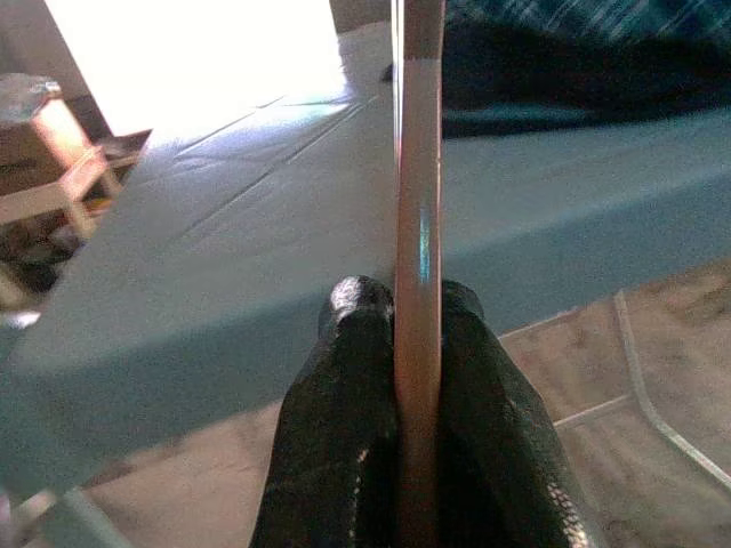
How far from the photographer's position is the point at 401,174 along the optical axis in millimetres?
77

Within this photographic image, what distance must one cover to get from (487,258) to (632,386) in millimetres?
966

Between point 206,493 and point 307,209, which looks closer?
point 307,209

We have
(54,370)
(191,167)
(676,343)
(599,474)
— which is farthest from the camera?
(676,343)

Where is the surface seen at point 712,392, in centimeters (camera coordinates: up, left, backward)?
(-23.3, -67.1, -90.6)

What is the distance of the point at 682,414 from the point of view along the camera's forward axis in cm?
88.1

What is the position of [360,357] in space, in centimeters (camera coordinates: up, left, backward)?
(-1.2, 0.1, -6.6)

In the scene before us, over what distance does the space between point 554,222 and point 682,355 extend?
1048 millimetres

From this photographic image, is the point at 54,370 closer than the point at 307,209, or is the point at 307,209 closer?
the point at 54,370

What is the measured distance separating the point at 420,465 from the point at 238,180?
0.24m

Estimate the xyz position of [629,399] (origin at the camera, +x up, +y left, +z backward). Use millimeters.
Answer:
(-251, -520, -925)

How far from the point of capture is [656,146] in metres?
0.19

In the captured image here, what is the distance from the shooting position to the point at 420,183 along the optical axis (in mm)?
77

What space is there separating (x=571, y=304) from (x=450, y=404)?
0.378 ft

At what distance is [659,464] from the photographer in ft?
2.70

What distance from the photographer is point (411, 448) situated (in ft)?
0.20

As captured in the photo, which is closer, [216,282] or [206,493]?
[216,282]

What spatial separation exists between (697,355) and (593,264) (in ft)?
3.43

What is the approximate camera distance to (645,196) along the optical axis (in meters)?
0.16

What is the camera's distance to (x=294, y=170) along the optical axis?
0.26m

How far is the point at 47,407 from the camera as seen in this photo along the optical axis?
0.14m

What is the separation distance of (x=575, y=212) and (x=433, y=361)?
11.6 cm

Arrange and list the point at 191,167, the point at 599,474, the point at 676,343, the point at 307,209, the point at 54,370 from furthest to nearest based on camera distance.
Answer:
the point at 676,343 → the point at 599,474 → the point at 191,167 → the point at 307,209 → the point at 54,370
